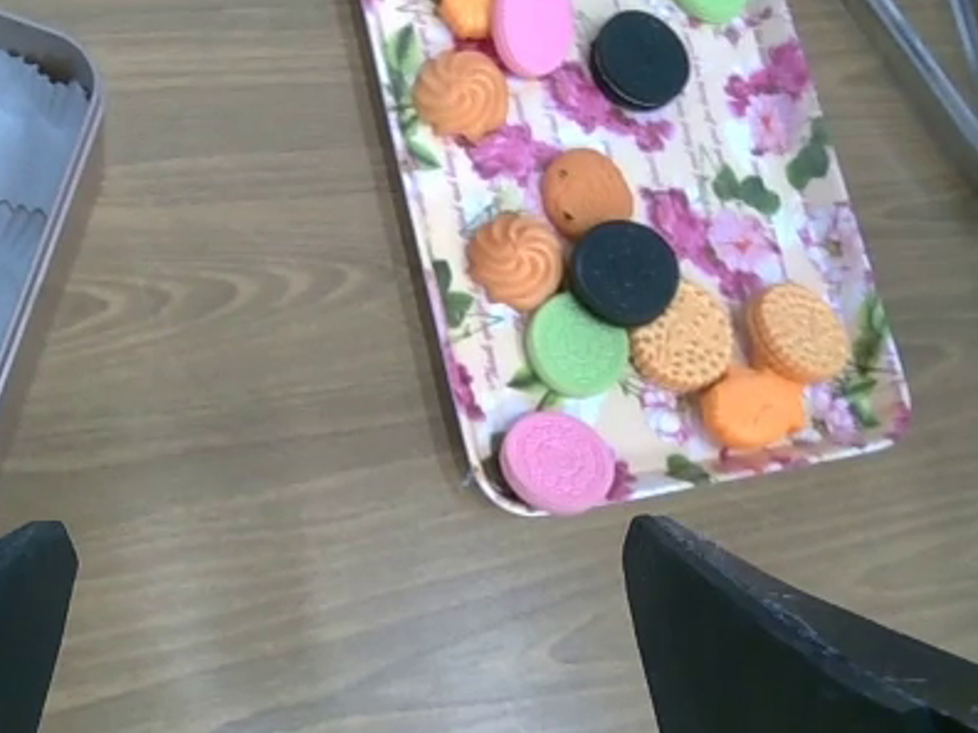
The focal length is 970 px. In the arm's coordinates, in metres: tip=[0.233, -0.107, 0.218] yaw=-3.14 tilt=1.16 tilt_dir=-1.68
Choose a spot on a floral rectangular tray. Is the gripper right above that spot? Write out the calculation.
Floral rectangular tray: at (764, 139)
Spot straight below the gripper: (214, 626)
Error right in the image: about 0.250 m
Error up in the image: about 0.228 m
Image right, in the arm's axes = (cos(yaw), sin(yaw)) = (cos(-3.14), sin(-3.14)) = (-1.000, -0.002)
Image up, in the arm's axes = (-sin(yaw), cos(yaw)) = (0.002, -1.000)
Move = error right * image right + error up * image up = 0.250 * (-1.000, -0.002) + 0.228 * (0.002, -1.000) = (-0.250, -0.229) m
Goal = tip + move = (0.233, -0.107) + (-0.250, -0.229) = (-0.017, -0.336) m
Length of the move = sqrt((-0.250)^2 + (-0.229)^2) = 0.339 m
Lined up (within 0.02 m)? 0.339 >= 0.02, so no
